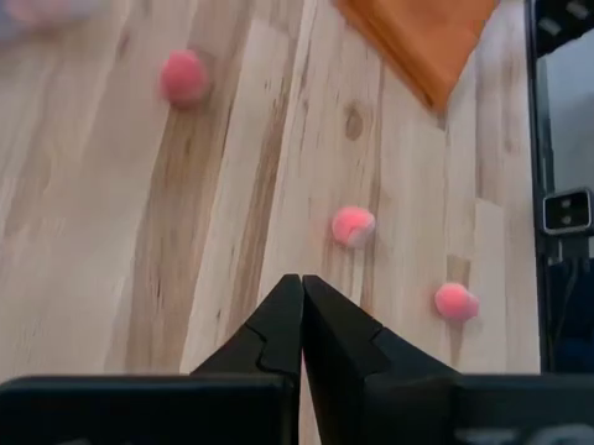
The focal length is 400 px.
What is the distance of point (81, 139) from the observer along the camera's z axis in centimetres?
23.7

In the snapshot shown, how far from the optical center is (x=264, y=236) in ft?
0.940

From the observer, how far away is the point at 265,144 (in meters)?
0.304

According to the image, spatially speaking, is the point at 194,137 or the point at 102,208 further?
the point at 194,137

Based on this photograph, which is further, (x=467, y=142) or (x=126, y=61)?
(x=467, y=142)

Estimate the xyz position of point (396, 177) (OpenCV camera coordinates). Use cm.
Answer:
(8.9, -4.1, 36.7)

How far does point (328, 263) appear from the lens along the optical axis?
309 millimetres

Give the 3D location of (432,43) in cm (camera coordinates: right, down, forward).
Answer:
(13.7, -18.1, 41.6)

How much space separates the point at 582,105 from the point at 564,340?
274.4cm

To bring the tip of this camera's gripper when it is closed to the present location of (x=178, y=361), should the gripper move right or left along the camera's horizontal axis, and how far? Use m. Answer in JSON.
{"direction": "left", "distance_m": 0.075}

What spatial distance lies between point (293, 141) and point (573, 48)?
3156mm

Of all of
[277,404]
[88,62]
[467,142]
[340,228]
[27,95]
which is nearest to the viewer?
[277,404]

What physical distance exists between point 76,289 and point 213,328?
8.5cm

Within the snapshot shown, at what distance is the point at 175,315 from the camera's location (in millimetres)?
243

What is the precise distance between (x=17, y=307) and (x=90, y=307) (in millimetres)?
36

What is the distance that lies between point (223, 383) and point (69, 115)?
0.256 m

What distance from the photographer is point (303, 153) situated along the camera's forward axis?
0.320 metres

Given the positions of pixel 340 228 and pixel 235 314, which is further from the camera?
pixel 340 228

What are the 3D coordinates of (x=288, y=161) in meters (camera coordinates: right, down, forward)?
(-0.007, -0.047, 0.312)

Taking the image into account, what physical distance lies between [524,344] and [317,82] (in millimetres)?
323

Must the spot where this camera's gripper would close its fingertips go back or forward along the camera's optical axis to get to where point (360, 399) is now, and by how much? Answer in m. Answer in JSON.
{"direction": "back", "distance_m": 0.050}

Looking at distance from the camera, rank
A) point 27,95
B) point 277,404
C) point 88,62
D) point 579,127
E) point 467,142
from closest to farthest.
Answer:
point 277,404, point 27,95, point 88,62, point 467,142, point 579,127

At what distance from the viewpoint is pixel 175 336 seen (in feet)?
0.790

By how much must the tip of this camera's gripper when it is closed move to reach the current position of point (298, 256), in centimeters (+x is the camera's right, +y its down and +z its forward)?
(-0.2, 0.5, 18.8)

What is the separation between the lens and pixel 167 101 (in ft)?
0.889

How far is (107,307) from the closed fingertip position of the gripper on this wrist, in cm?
16.4

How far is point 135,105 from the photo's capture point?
0.851 ft
